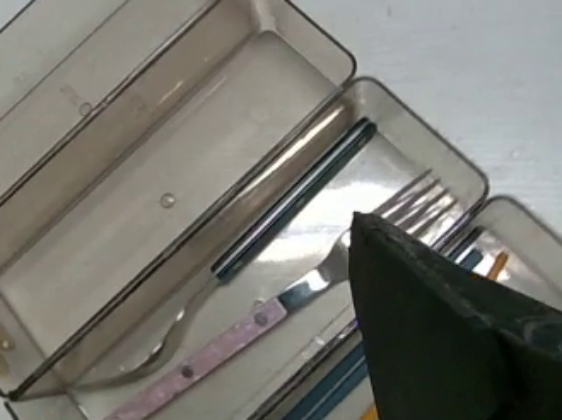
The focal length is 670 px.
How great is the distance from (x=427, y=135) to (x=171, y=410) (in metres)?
0.19

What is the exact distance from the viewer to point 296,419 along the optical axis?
0.34 meters

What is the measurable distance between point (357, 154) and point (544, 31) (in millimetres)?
117

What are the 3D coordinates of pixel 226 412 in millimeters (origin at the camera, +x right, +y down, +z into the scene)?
(-29, 102, 348)

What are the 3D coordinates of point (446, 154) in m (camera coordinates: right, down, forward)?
(0.073, -0.025, 0.312)

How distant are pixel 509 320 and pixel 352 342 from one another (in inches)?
10.31

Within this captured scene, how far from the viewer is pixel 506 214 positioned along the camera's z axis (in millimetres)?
314

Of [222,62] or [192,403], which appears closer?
[192,403]

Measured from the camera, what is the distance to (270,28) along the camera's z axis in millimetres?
382

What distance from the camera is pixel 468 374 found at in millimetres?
91

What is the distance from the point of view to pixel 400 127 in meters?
0.33

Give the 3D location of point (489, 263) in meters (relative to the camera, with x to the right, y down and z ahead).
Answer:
(0.100, 0.025, 0.349)

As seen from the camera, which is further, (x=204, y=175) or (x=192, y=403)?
(x=204, y=175)

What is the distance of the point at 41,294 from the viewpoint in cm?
37.3

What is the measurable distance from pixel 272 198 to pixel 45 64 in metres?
0.16

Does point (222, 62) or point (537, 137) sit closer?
point (537, 137)

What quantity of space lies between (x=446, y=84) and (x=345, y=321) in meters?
0.14

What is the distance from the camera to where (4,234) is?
351 mm

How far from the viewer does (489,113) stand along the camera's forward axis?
36.4 centimetres

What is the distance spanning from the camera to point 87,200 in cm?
37.9

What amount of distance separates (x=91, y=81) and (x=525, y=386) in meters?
0.36
